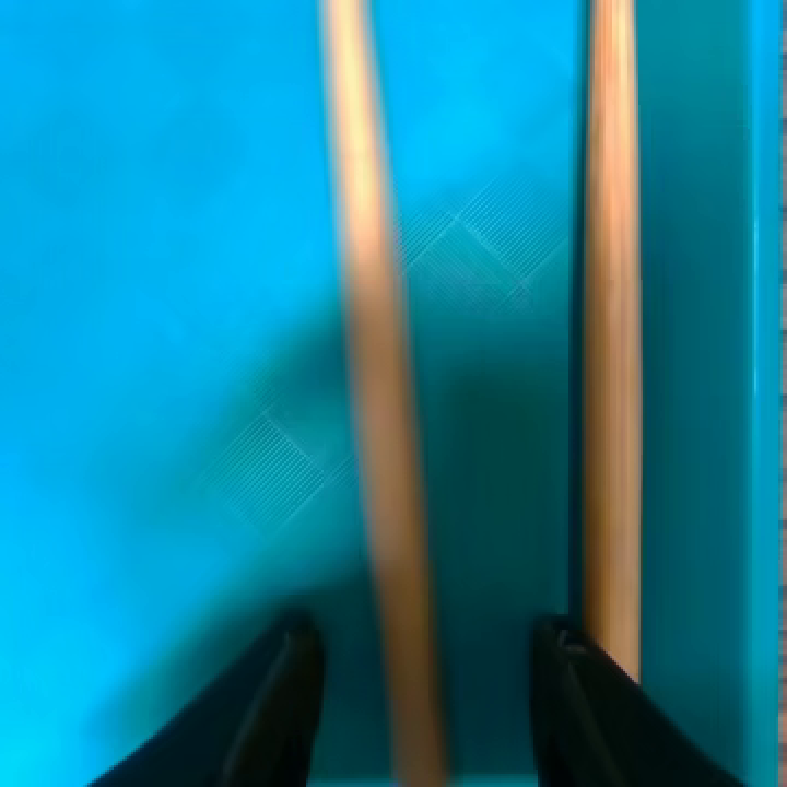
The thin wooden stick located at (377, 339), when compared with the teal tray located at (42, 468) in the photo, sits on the right.
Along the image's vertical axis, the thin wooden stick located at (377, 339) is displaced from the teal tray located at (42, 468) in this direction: up.
